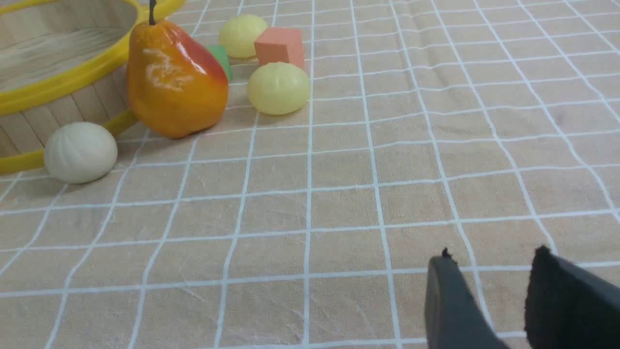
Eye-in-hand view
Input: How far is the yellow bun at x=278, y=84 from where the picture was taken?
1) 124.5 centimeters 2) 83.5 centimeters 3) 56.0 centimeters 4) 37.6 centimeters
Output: 4
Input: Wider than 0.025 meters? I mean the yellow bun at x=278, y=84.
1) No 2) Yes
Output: 2
